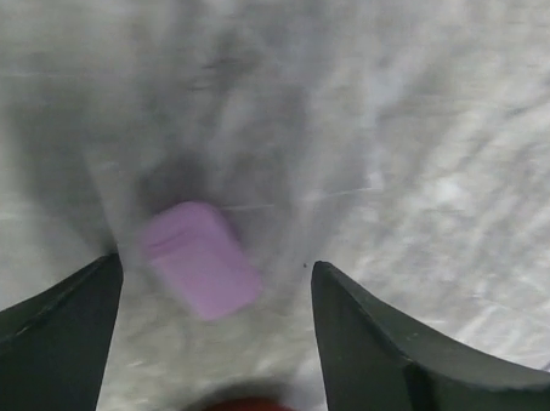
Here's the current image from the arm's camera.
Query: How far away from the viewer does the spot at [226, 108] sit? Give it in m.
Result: 0.124 m.
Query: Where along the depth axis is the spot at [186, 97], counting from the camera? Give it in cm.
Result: 11.8 cm.
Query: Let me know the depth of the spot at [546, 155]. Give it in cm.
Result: 17.6 cm.
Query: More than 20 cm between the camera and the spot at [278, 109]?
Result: No.
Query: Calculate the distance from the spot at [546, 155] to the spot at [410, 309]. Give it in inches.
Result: 3.4 in.
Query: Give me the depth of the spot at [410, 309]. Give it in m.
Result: 0.222 m.
